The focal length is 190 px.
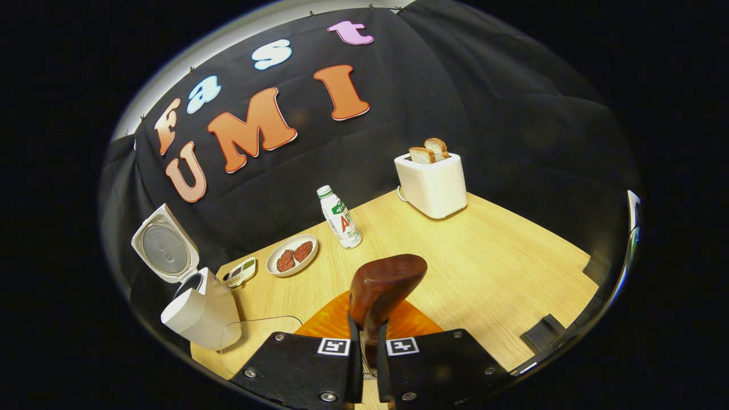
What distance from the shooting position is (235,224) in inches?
28.91

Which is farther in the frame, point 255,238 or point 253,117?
point 255,238

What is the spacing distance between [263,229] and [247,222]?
92mm

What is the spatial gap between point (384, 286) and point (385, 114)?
0.80 meters

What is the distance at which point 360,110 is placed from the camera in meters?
0.66

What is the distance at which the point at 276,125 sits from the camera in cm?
60.5

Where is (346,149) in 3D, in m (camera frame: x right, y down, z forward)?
(-0.081, -0.279, 0.720)

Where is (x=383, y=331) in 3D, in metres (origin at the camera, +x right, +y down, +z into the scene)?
(0.009, 0.074, 0.075)

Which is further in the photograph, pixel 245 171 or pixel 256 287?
pixel 245 171

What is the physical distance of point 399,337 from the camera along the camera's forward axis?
70mm

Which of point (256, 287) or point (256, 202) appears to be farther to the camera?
point (256, 202)

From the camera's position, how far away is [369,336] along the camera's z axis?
0.244 feet

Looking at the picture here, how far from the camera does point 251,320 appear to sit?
0.32m

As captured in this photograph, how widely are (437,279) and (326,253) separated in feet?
1.09

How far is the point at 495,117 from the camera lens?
0.56m

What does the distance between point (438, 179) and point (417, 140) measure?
482 mm

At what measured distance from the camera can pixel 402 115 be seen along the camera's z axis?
0.70 m

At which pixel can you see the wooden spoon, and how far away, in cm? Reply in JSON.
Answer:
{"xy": [381, 290], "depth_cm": 6.9}
